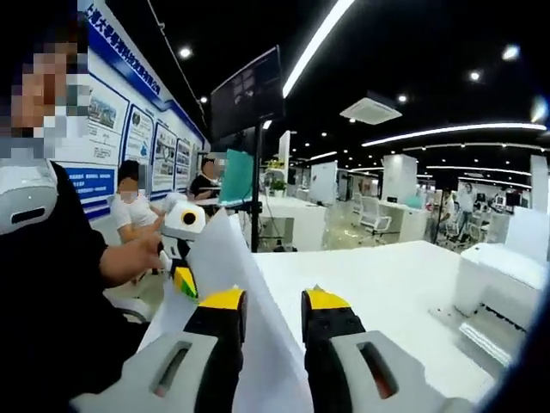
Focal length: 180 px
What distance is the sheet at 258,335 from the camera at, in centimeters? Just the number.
13.2
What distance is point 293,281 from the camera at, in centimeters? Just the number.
44.5
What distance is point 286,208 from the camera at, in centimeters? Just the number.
207.3
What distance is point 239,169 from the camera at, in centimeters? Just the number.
85.3
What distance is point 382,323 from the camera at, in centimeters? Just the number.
25.6
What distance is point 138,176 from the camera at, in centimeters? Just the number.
109.2
